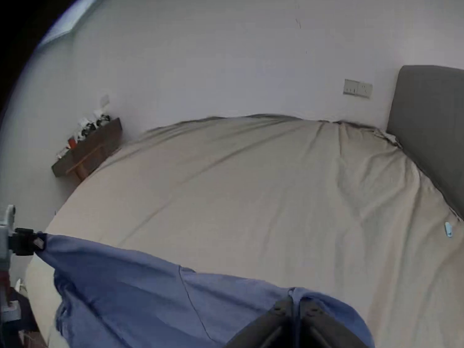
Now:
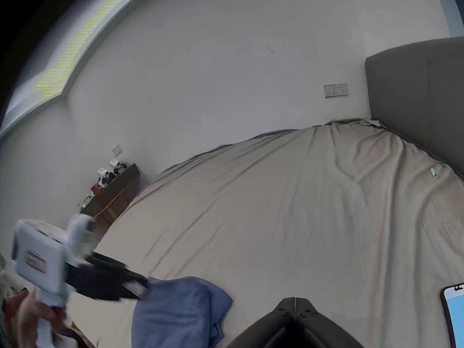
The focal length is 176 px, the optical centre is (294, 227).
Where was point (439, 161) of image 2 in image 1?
[454, 212]
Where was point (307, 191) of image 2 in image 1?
[292, 218]
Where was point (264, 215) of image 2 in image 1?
[226, 243]
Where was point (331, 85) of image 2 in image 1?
[354, 81]
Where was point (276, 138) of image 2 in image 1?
[275, 124]
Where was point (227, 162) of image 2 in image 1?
[210, 141]
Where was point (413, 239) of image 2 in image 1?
[408, 333]
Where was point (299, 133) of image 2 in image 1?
[302, 124]
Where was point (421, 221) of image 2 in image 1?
[424, 305]
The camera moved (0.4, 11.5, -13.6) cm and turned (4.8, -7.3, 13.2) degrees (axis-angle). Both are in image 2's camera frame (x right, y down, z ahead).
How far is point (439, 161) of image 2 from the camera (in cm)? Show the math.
Same point in image 1: (454, 212)
Lens distortion: too large to triangulate
Depth ≈ 51.7 cm
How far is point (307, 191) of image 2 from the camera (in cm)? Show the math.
Same point in image 1: (292, 218)
Lens distortion: small
With the camera's turn undone = (292, 218) rotated by (-4.8, 7.3, -13.2) degrees = (314, 231)
Parallax in y = 231 − 191 = 40 px
Pixels from centre = 231 − 227 = 4 px
Depth = (focal length × move down − pixels from centre × move ahead) / parallax = (176 × 11.5 − 4 × (-13.6)) / 40 = (2024 − (-54.4)) / 40 = 2078.4 / 40 = 52.0 cm
